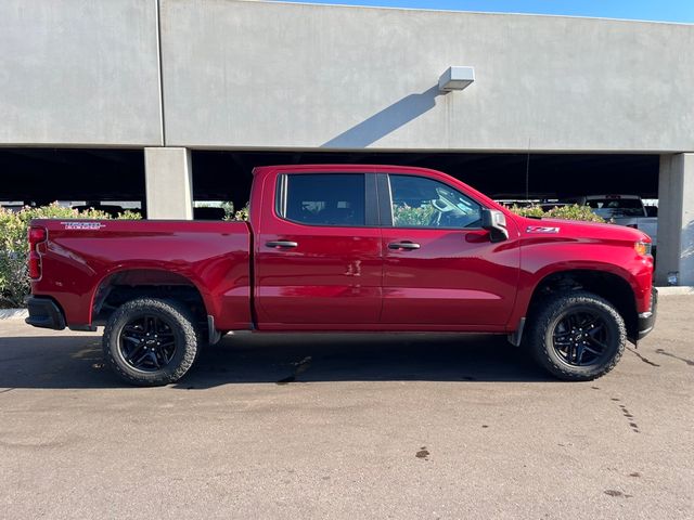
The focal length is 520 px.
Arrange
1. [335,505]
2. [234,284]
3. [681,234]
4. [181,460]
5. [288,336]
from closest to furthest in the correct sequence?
[335,505]
[181,460]
[234,284]
[288,336]
[681,234]

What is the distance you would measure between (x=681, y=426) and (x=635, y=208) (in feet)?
39.2

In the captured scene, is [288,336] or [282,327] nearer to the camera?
[282,327]

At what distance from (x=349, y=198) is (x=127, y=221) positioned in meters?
2.02

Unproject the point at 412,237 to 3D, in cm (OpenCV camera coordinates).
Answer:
(59, -20, 470)

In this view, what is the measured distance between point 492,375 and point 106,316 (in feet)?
12.4

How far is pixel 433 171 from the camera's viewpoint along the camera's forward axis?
4.92 meters

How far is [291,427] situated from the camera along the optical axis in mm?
3957

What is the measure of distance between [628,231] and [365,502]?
11.6ft

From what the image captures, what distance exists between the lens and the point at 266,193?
191 inches

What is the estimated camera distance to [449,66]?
9906mm

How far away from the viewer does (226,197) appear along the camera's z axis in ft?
106

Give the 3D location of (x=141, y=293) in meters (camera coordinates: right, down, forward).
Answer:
(-1.99, 0.32, 5.04)

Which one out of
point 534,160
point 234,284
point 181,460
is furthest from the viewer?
point 534,160

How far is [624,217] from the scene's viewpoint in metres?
13.3

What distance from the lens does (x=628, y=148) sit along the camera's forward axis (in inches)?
412

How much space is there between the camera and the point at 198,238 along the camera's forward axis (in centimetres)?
465

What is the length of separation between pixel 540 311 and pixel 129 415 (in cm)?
372

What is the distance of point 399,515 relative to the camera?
9.27 ft

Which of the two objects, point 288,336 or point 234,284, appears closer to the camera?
point 234,284

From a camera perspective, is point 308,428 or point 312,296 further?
point 312,296

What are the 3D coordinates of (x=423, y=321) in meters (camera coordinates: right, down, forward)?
(0.71, 0.57, 4.83)

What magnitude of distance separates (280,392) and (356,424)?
99cm
